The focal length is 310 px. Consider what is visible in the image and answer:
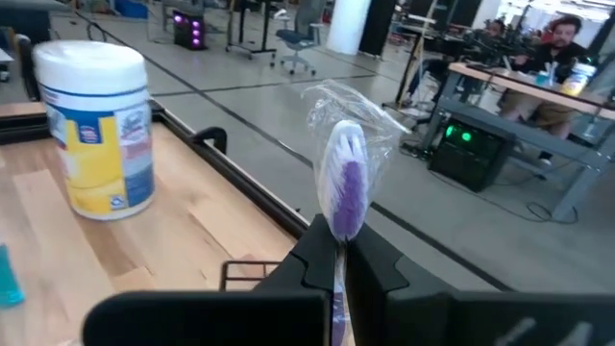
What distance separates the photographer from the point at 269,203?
50.2cm

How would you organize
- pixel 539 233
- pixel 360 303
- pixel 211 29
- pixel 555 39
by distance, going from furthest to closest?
pixel 211 29
pixel 555 39
pixel 539 233
pixel 360 303

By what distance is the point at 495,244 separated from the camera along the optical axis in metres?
2.018

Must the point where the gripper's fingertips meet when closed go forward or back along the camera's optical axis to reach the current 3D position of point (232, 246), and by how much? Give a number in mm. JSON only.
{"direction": "forward", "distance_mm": 321}

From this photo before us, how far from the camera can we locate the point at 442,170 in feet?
9.021

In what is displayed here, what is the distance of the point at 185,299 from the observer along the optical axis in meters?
0.035

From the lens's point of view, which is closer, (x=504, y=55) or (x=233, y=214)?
(x=233, y=214)

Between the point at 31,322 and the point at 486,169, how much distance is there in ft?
9.147

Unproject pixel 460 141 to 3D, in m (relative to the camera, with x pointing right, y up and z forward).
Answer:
(1.281, 0.269, 2.609)

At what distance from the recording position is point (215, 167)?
0.582 metres

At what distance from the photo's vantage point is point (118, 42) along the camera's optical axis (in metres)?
4.262

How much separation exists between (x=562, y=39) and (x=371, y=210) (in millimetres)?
2400

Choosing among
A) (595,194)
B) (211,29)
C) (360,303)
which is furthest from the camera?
(211,29)

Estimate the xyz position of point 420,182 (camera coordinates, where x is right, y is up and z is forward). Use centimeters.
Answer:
(91.8, -6.7, 254.7)

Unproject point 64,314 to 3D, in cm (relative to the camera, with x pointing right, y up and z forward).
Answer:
(-24.4, -14.1, 31.1)

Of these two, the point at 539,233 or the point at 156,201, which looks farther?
the point at 539,233

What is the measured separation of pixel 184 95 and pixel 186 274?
10.195 ft

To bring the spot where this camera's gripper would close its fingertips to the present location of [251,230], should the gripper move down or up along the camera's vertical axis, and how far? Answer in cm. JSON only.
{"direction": "down", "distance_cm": 6.5}

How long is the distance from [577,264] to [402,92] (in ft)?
7.849

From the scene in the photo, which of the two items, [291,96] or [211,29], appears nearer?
[291,96]

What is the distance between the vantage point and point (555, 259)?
2001mm

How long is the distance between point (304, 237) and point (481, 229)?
2408 millimetres

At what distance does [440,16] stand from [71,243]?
139.87 inches

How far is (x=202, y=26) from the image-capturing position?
15.187 ft

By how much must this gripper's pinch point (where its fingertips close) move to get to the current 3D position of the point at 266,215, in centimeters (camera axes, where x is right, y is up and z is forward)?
(-7.6, -4.8, 39.1)

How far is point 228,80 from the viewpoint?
12.447 feet

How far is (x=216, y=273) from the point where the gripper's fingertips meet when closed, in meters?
0.323
